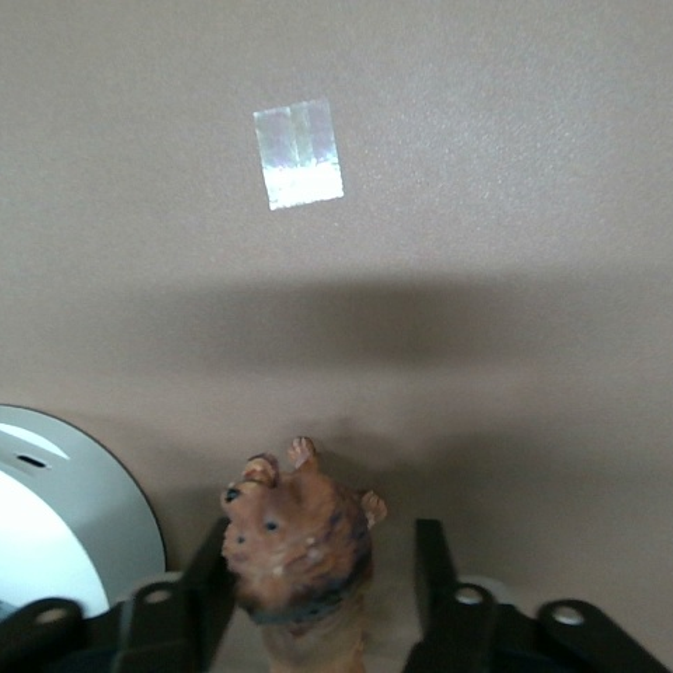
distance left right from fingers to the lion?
0.3 cm to the left
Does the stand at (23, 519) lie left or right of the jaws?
left
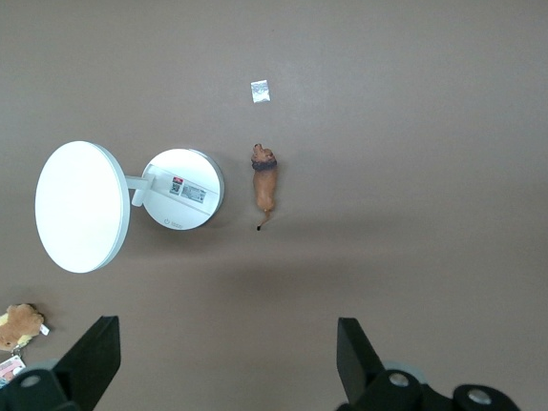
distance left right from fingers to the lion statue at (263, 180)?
2.4 cm to the right
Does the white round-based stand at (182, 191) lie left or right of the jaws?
left
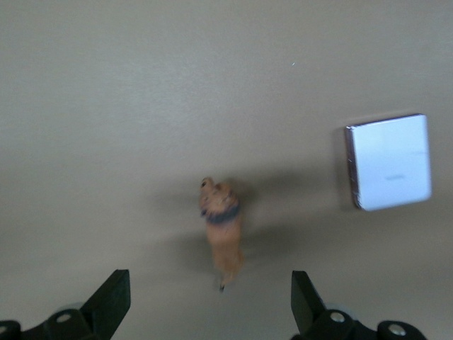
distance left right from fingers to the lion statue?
0.6 cm to the right
